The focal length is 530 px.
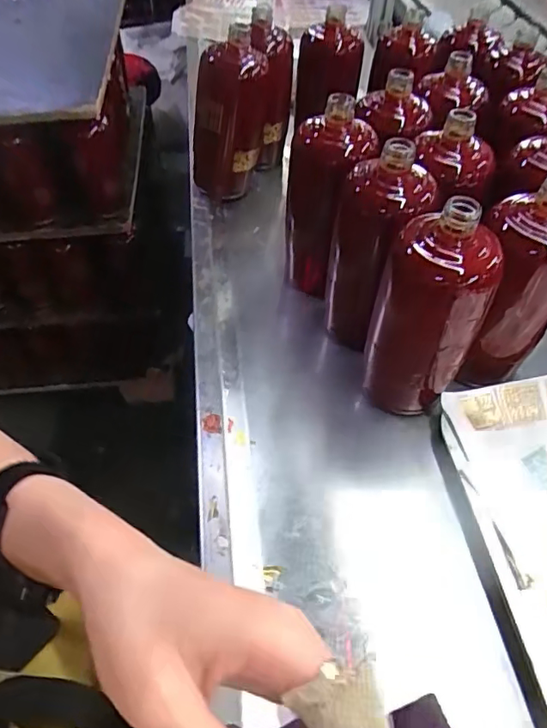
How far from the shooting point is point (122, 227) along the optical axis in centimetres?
96.1

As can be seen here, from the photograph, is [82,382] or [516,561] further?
[82,382]

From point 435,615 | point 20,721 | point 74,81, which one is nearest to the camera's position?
point 20,721

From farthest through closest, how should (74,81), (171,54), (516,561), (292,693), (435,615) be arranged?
(171,54), (74,81), (435,615), (516,561), (292,693)

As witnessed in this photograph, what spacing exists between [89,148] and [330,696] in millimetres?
906

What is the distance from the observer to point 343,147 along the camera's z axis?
19.08 inches

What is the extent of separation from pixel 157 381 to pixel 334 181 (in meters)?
0.847

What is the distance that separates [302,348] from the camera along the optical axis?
21.73 inches

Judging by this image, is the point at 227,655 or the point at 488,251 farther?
the point at 488,251

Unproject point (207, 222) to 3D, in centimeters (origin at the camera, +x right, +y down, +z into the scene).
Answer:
(-8.2, -17.4, 65.9)

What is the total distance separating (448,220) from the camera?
0.371m

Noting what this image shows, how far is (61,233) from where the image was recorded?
0.947 m

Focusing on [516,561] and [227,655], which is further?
[516,561]

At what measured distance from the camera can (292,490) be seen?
1.419 ft

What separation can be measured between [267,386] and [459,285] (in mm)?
204

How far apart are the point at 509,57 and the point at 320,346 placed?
448 millimetres

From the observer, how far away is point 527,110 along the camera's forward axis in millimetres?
568

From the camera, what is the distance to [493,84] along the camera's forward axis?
606mm

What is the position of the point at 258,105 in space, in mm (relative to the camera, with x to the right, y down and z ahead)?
(-19, -316, 653)

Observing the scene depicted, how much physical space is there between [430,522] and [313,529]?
0.210 meters

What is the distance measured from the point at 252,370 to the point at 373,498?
0.199 meters

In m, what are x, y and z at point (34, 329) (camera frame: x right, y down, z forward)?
(-0.517, -0.075, 1.152)

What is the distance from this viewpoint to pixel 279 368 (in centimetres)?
52.6
